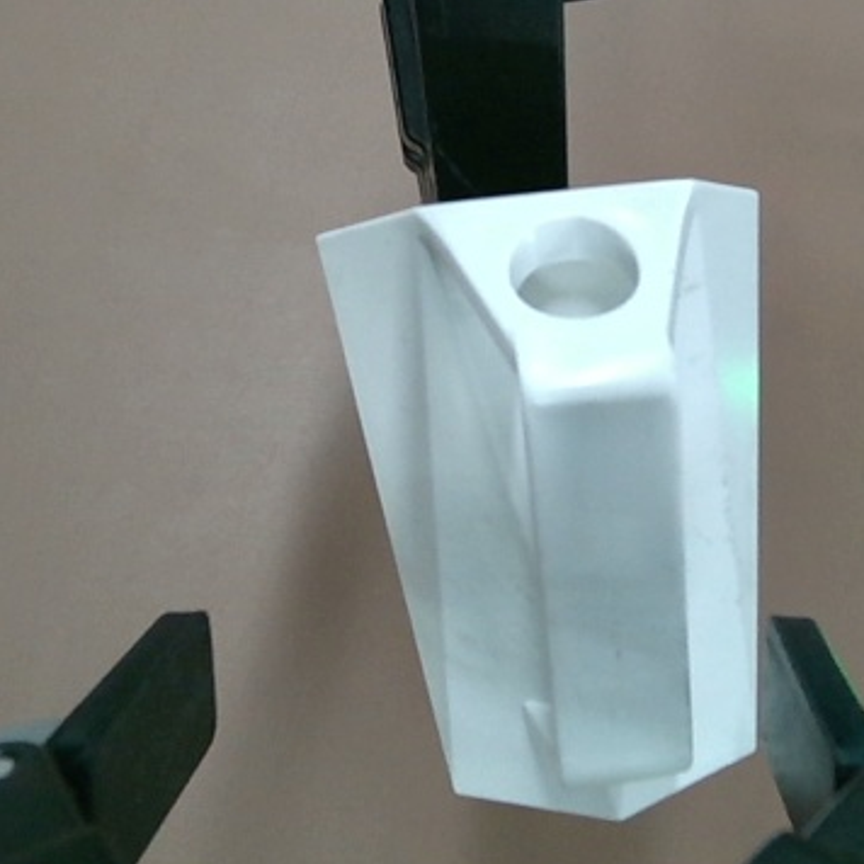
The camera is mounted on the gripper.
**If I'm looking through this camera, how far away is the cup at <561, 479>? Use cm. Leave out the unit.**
15.9

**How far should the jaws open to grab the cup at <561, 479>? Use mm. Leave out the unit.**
82

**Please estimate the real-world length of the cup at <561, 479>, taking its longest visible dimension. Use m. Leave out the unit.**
0.128

